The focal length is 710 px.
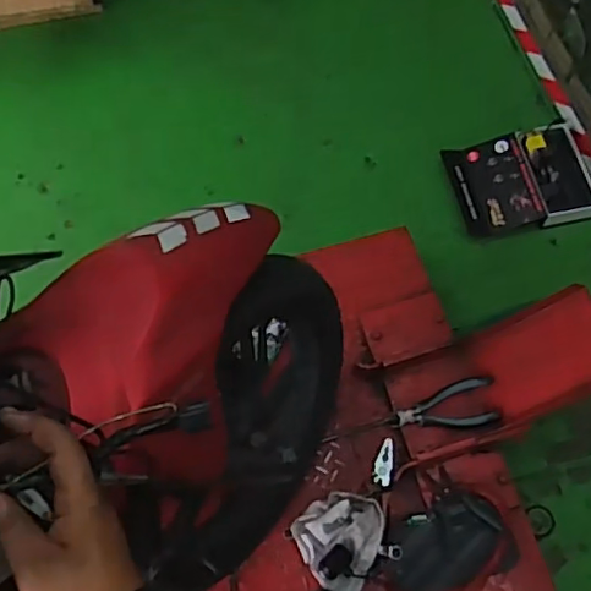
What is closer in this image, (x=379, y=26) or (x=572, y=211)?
(x=572, y=211)

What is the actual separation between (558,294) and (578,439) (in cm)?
34.6

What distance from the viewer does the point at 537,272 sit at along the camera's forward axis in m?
1.496

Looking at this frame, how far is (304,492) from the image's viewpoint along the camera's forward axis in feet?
3.898

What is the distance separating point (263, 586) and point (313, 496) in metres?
0.161

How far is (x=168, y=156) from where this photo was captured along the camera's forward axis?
160.3 cm

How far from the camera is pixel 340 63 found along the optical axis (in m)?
1.741

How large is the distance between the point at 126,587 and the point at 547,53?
1.585 metres

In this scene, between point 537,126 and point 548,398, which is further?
point 537,126

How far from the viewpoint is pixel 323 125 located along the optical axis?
1.667 meters

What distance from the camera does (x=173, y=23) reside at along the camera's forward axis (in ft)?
5.933

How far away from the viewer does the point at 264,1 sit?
1.794m

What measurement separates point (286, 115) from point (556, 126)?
24.69 inches

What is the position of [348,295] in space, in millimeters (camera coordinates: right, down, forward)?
(97, 0, 1308)

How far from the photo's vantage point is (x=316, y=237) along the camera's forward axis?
158.5 centimetres

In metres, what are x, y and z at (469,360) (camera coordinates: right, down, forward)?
(0.303, 0.113, 1.224)

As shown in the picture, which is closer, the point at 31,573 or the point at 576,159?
the point at 31,573

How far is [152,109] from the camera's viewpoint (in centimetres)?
165.6

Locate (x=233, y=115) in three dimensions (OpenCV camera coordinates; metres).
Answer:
(-0.145, -0.420, 1.660)

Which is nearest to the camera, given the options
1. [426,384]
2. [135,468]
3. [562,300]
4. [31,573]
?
[31,573]

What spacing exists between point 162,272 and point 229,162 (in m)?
0.990

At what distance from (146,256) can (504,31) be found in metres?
1.421

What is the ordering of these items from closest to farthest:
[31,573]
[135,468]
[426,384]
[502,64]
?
[31,573] → [135,468] → [426,384] → [502,64]
